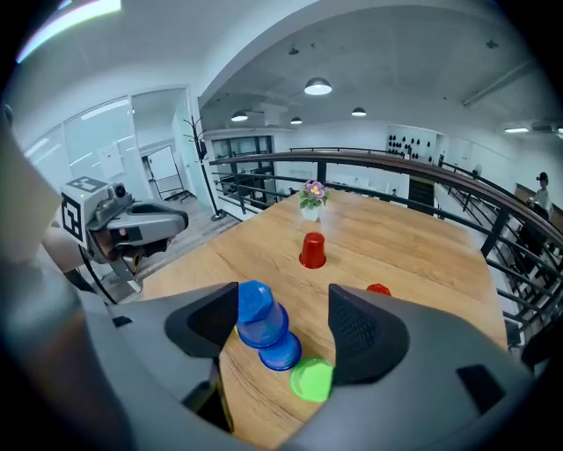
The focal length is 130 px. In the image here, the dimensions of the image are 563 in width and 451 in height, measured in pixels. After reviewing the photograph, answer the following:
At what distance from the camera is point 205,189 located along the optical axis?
86.29 inches

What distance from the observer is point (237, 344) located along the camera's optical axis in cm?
18.7

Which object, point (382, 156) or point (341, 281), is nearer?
point (341, 281)

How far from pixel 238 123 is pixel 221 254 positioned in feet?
17.869

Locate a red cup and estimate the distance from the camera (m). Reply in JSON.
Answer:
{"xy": [313, 249], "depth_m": 0.306}

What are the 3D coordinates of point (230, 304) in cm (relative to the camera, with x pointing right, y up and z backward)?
(-3.4, -5.3, -7.7)

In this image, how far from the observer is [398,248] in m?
0.338

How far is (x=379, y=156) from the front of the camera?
2.061ft

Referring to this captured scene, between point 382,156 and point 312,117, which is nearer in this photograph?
point 382,156

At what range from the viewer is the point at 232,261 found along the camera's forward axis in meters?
0.370

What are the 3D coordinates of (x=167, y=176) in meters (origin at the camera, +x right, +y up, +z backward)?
(-3.545, 1.435, -3.255)

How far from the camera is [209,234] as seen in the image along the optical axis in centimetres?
190.0

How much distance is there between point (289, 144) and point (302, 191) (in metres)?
6.849

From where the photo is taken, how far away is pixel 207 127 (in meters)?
3.603

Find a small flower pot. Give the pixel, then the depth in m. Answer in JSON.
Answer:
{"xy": [310, 197], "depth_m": 0.440}

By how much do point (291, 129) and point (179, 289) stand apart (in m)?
6.860

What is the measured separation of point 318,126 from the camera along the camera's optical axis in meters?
4.838

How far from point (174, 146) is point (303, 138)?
204.57 inches

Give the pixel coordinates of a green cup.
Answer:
(310, 380)

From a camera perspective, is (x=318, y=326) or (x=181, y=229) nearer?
(x=181, y=229)
